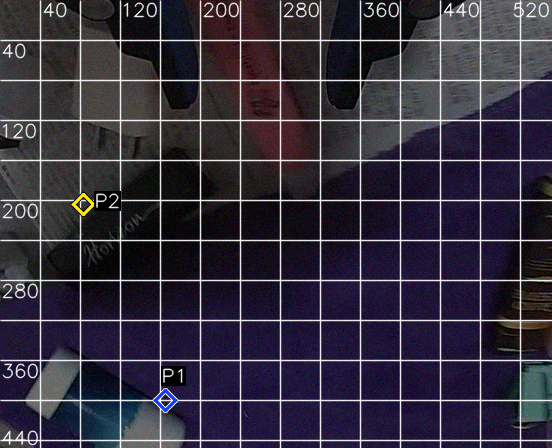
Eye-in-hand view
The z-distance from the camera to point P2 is 171 mm.
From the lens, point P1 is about 221 mm away.
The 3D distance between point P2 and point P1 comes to 112 mm.
